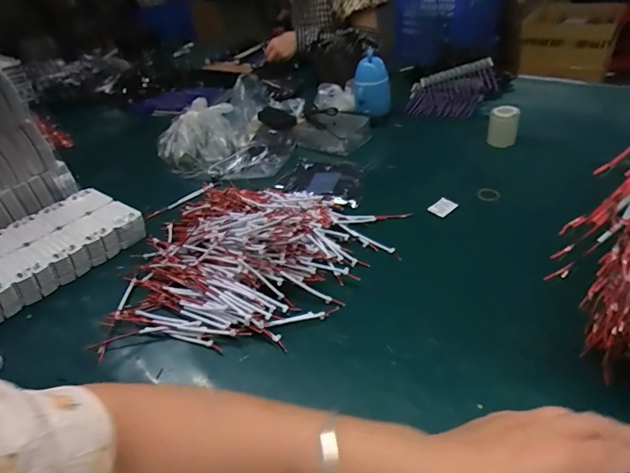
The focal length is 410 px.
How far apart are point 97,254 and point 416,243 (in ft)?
1.574

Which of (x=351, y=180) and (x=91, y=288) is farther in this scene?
(x=351, y=180)

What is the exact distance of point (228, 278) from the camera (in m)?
0.526

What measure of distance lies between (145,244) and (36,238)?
0.158 metres

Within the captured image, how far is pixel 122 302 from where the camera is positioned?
55.0cm

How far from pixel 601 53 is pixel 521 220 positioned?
1.801 m

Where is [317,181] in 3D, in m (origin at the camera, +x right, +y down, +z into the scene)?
(0.005, -0.102, 0.748)

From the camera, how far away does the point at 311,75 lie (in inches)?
39.51

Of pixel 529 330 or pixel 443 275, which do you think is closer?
pixel 529 330

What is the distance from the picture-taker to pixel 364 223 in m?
0.645

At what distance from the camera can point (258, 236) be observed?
20.35 inches

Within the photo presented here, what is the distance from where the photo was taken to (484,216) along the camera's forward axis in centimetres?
62.7

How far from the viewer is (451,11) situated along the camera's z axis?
6.889 ft

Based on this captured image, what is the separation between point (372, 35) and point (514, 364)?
3.904 feet

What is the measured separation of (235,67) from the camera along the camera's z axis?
4.379 feet

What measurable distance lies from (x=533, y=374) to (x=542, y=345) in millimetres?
43

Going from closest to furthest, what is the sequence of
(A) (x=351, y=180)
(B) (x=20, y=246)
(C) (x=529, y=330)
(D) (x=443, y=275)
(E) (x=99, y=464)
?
(E) (x=99, y=464) < (C) (x=529, y=330) < (D) (x=443, y=275) < (B) (x=20, y=246) < (A) (x=351, y=180)

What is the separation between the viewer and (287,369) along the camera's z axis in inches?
17.90

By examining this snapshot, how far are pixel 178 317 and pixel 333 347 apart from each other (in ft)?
0.648

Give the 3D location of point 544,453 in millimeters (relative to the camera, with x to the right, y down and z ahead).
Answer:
(142, 134, 251)

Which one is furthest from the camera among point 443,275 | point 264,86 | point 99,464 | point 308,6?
point 308,6

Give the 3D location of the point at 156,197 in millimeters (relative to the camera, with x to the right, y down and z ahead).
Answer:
(-330, -81, 846)

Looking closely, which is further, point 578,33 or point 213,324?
point 578,33
